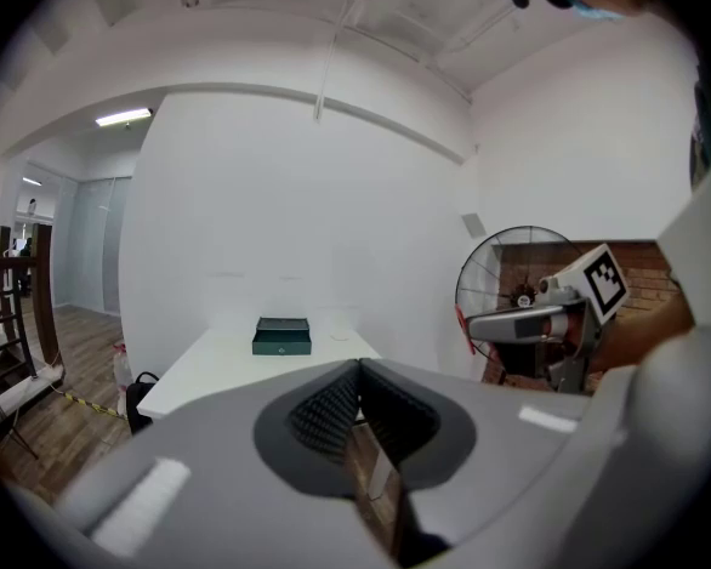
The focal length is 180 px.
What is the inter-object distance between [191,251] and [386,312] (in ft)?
3.624

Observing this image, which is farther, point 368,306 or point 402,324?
point 402,324

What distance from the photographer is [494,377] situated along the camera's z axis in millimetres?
1228

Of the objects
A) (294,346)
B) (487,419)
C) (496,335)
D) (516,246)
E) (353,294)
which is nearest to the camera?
(487,419)

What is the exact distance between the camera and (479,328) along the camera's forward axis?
0.172 metres

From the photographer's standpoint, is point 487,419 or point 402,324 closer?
point 487,419

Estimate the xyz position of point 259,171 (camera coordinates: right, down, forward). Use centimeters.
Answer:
(-48.2, -56.2, 75.4)

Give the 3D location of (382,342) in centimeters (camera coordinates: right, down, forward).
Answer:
(17.1, 36.5, 111.7)

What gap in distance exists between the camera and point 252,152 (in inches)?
28.48

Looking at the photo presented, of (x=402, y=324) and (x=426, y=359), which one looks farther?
(x=426, y=359)

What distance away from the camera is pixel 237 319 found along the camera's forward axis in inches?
31.52

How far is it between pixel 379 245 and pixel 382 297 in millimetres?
310

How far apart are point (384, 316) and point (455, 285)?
665 mm

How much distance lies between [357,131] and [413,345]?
56.68 inches

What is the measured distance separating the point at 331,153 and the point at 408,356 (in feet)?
4.477

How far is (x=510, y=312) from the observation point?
0.149 metres

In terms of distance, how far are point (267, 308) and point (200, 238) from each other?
1.564 feet

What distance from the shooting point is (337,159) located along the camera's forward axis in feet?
2.932

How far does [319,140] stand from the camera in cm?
84.0

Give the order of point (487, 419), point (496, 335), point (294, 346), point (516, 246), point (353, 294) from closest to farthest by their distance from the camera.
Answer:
point (487, 419), point (496, 335), point (294, 346), point (353, 294), point (516, 246)

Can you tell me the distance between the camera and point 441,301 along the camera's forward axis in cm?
127.5

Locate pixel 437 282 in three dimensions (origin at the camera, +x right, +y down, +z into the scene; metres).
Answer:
(0.581, -0.013, 1.241)

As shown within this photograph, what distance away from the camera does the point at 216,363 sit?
518 mm
